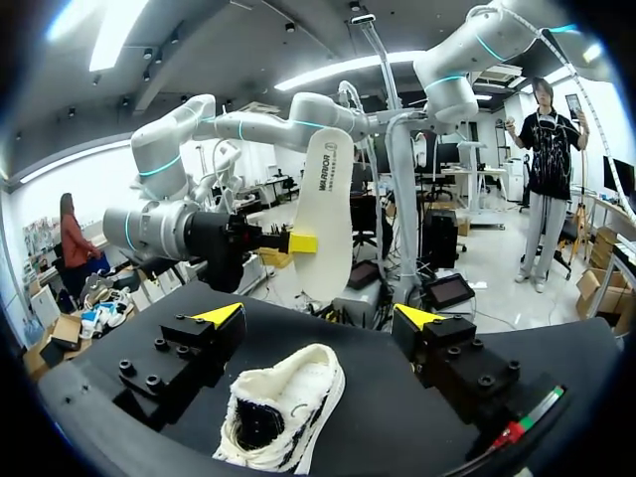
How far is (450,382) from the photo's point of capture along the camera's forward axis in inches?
1.83

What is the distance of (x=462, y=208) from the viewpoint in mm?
3237

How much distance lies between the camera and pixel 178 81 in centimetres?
253.9

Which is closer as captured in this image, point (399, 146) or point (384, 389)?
point (384, 389)

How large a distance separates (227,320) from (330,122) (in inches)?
23.74

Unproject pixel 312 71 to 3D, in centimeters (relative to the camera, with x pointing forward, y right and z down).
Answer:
(257.4, -11.9, -253.5)

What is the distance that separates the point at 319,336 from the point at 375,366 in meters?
0.12

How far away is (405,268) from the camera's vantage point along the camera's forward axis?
3.471 feet

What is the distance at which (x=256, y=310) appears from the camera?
0.42 meters

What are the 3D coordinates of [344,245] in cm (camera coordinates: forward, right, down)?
(28.4, 3.3, 1.8)

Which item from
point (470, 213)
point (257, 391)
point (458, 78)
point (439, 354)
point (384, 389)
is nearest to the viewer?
point (439, 354)

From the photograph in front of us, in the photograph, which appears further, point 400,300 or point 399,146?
point 400,300

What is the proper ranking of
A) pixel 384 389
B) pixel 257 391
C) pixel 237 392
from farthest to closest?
pixel 384 389 → pixel 257 391 → pixel 237 392

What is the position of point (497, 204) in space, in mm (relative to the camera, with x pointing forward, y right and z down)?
(3112, 3603, -583)

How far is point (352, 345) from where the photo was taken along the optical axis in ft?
0.99

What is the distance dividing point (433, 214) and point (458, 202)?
10.492 feet

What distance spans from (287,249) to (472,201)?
368.3cm

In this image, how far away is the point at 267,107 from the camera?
441.9 cm

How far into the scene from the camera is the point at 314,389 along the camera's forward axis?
21.3cm

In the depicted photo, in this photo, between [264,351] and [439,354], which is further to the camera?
[264,351]

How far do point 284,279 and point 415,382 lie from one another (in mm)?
1939

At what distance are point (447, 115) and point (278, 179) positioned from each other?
653.6cm

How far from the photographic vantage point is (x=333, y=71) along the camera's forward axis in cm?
257.5
